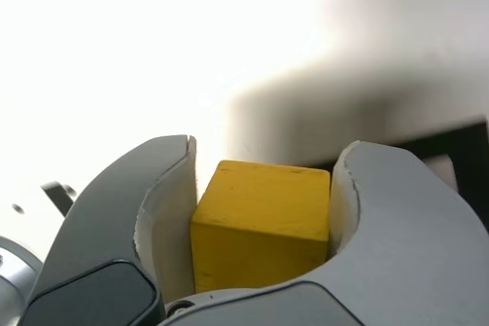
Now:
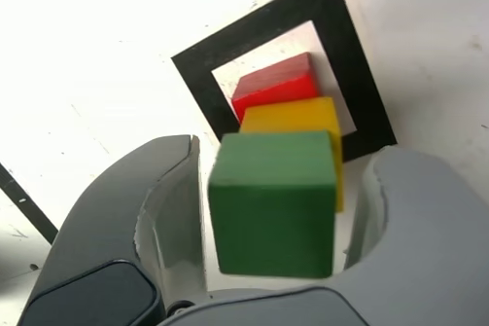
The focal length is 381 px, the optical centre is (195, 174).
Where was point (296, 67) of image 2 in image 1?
hidden
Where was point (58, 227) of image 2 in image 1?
hidden
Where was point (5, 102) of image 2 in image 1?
hidden
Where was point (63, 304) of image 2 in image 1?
on the gripper
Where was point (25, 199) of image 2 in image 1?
hidden
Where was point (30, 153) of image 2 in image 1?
hidden
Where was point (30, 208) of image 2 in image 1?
hidden
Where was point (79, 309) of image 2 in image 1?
on the gripper
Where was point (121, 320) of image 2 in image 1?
on the gripper
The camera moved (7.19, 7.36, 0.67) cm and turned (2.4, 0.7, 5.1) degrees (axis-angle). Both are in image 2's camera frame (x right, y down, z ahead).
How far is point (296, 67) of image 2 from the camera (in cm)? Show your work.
In image 1: hidden, so can't triangulate
Depth ≈ 18.8 cm
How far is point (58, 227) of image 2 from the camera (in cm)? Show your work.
In image 1: hidden, so can't triangulate
Depth ≈ 32.5 cm
